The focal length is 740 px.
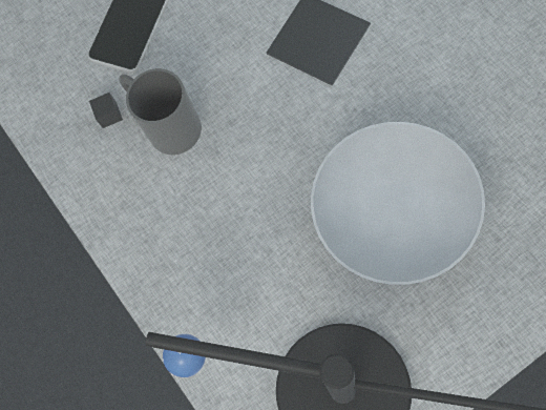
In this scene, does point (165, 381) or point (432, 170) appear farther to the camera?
point (165, 381)

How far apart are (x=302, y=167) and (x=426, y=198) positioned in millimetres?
152

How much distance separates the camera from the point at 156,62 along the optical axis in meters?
0.969

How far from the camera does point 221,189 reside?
2.968ft

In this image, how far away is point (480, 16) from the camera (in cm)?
93.7

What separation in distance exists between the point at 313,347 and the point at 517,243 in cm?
26.0

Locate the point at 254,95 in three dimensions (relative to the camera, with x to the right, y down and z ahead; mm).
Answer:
(-23, -139, 939)

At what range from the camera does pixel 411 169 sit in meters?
0.874

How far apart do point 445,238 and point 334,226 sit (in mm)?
126

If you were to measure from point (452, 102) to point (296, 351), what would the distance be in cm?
35.6

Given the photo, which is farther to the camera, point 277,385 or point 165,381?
point 165,381

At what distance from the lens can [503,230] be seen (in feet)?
2.792

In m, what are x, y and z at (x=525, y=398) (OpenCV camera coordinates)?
(0.477, 0.366, 1.400)

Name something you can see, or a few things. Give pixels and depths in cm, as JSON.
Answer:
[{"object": "phone", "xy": [132, 19], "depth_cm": 98.4}, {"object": "bowl", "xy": [397, 203], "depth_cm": 87.1}, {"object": "cube", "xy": [105, 110], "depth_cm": 92.4}, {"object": "mug", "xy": [159, 103], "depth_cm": 92.7}]

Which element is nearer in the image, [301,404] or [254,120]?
[301,404]

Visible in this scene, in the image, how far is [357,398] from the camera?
31.41 inches

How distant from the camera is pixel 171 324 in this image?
86.0 cm

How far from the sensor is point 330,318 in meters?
0.842
